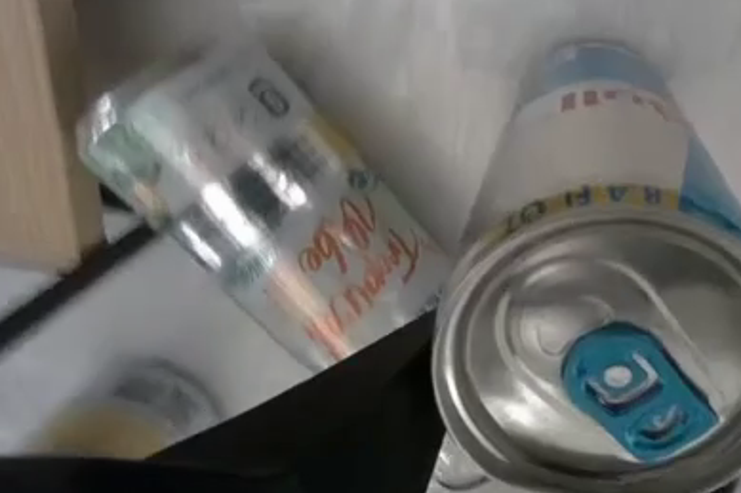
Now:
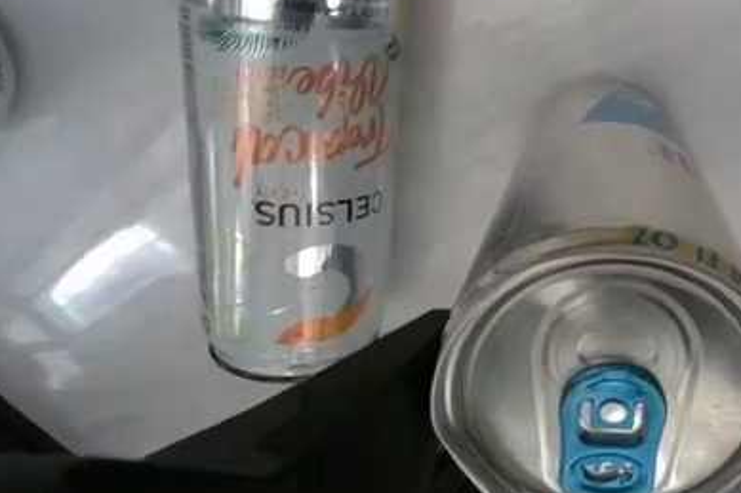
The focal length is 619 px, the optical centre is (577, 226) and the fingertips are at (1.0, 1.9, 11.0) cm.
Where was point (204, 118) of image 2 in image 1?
[281, 333]
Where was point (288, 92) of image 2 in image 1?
[309, 274]
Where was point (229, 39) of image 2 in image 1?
[246, 272]
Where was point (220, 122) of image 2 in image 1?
[291, 328]
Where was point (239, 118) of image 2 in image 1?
[300, 316]
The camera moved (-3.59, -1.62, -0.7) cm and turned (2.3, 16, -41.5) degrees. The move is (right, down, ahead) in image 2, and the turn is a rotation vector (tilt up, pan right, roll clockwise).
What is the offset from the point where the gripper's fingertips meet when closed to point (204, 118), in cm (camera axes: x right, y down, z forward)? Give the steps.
Same point in image 1: (281, 333)
Lens distortion: small
Corrected for the turn = (281, 333) rotated by (-2.3, -16, 41.5) degrees = (38, 42)
Disparity in x = 38 - 204 = -166 px
Pixels from centre = 38 - 577 = -539 px
Depth = (focal length * move right - pixels from centre * move ahead) / disparity = (619 * (-3.59) - (-539) * (-0.7)) / (-166) = (-2222.21 - 377.3) / (-166) = -2599.51 / (-166) = 15.7 cm
Right of the camera ≈ -9.6 cm
Down from the camera ≈ -2.8 cm
Offset = (right, down, depth) - fingertips = (-9.6, -2.8, 15.7) - (1.0, 1.9, 11.0) = (-10.6, -4.7, 4.7) cm
Would the fingertips close on that exact spot? no
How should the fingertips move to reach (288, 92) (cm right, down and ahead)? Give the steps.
Same point in image 1: (309, 274)
Lens distortion: small
Corrected for the turn = (309, 274) rotated by (-2.3, -16, 41.5) degrees = (121, 17)
Disparity in x = 121 - 288 = -167 px
Pixels from centre = 121 - 577 = -456 px
Depth = (focal length * move right - pixels from centre * move ahead) / disparity = (619 * (-3.59) - (-456) * (-0.7)) / (-167) = (-2222.21 - 319.2) / (-167) = -2541.41 / (-167) = 15.2 cm
Right of the camera = (x - centre x) * depth / focal length = (288 - 577) * 15.2 / 619 = -7.1 cm
Down from the camera = (y - centre y) * depth / focal length = (92 - 226) * 15.2 / 619 = -3.3 cm
Offset = (right, down, depth) - fingertips = (-7.1, -3.3, 15.2) - (1.0, 1.9, 11.0) = (-8.1, -5.2, 4.2) cm
Would the fingertips close on that exact spot? no
